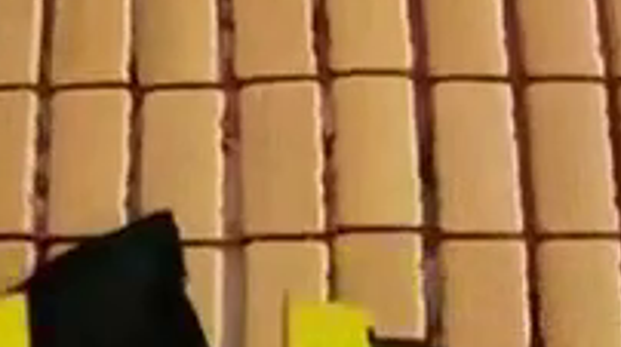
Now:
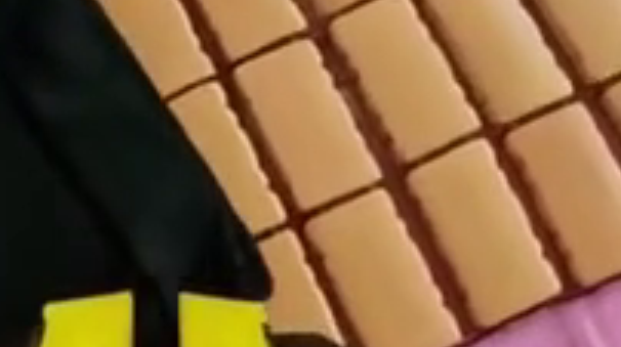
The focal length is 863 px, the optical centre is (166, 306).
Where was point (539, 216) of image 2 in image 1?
out of view
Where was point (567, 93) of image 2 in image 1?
out of view
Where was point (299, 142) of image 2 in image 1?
out of view
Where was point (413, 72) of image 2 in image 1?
out of view
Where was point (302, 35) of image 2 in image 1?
out of view
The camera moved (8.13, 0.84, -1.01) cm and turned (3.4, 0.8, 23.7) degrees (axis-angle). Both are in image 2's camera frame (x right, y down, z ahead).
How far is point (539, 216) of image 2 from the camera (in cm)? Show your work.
Match in image 1: out of view, so can't triangulate
Depth by eye ≈ 18.3 cm
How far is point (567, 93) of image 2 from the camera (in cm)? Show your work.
Match in image 1: out of view, so can't triangulate
Depth by eye ≈ 18.4 cm
